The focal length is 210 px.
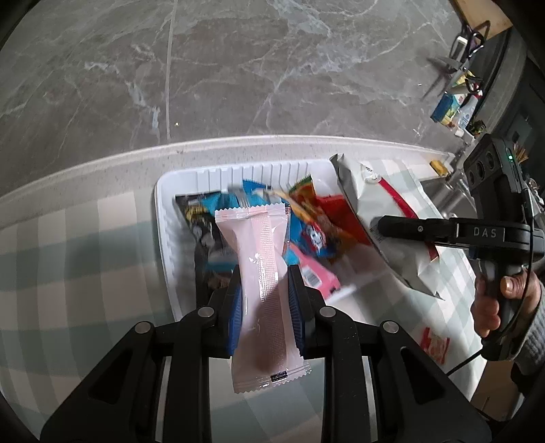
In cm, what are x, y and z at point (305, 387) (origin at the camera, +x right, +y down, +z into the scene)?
(3.8, 16.2, 15.6)

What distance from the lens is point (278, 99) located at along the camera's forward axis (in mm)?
233

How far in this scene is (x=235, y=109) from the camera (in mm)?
223

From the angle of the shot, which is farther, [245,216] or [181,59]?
[181,59]

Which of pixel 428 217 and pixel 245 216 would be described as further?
pixel 428 217

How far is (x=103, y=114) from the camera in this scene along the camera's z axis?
0.481 feet

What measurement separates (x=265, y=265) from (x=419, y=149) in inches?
26.21

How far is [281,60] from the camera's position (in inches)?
7.34

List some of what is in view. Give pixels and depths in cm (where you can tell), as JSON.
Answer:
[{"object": "white tray", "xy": [163, 218], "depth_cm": 19.7}, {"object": "grey marble floor", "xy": [238, 68], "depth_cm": 17.9}, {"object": "small red packet", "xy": [434, 344]}, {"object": "pale pink snack packet", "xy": [262, 259], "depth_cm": 10.6}, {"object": "white bag", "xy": [363, 196], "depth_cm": 17.5}]

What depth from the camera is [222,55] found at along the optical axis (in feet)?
0.52

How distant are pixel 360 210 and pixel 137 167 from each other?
9.62 inches

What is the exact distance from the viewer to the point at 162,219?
19.5cm

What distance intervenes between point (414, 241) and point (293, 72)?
0.734 ft

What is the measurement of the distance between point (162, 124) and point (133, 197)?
0.10 metres

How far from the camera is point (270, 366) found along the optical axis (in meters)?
0.09

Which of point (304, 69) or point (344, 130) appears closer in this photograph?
point (304, 69)

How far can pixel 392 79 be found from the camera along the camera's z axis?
0.830 feet

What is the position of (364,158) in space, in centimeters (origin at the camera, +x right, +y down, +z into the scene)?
(20.5, -13.2, 39.3)
